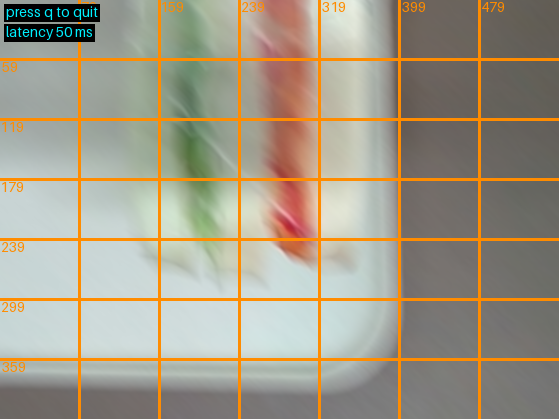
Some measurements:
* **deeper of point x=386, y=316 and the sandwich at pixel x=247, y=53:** point x=386, y=316
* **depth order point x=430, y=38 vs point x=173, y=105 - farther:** point x=430, y=38
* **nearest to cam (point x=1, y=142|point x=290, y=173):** point x=290, y=173
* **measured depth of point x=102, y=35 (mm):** 324
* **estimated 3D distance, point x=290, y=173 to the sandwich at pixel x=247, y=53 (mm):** 20
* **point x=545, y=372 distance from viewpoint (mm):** 325
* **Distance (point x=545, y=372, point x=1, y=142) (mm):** 255
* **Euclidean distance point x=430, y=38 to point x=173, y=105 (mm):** 242
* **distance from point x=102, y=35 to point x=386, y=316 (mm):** 176
